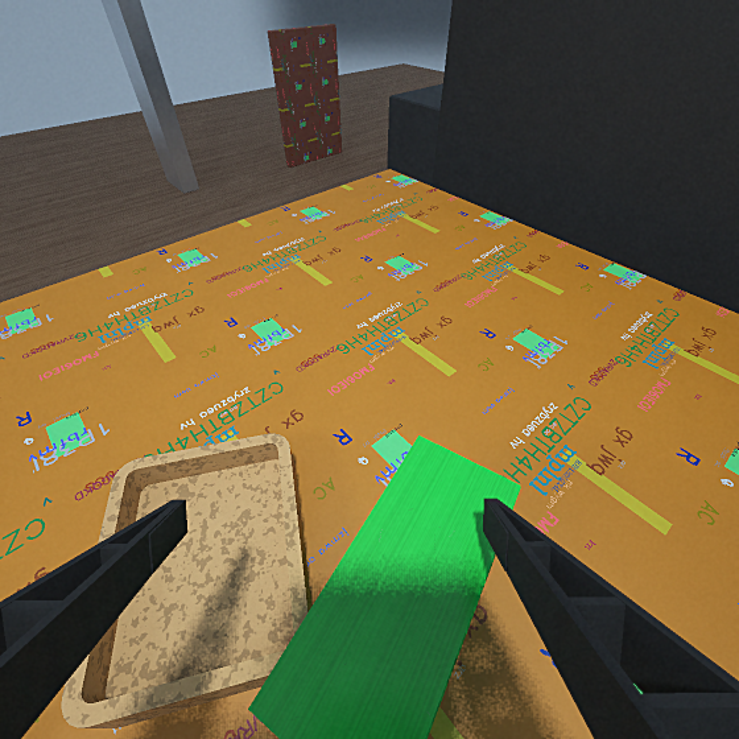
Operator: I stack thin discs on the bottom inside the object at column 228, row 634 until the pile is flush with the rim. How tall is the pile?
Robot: about 18mm
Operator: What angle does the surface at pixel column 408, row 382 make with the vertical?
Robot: about 90°
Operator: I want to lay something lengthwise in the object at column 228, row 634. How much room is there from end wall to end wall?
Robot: about 102mm
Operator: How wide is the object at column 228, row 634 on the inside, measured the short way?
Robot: about 82mm
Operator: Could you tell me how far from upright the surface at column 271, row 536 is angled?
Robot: about 90°
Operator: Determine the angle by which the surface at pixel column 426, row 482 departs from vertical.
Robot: about 90°
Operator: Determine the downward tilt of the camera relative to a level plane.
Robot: about 47°
